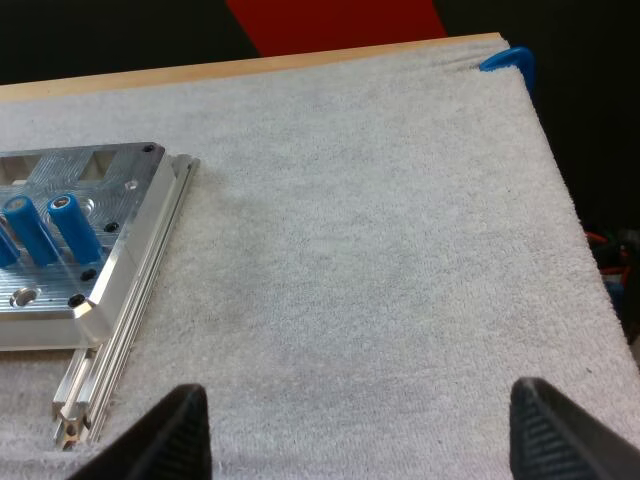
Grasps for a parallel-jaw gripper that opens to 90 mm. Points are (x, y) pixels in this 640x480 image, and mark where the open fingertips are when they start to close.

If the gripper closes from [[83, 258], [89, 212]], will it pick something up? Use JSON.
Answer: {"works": true}

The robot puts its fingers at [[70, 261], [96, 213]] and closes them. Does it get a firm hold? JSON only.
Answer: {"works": true}

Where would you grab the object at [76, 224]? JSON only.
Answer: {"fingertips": [[81, 263], [84, 209]]}

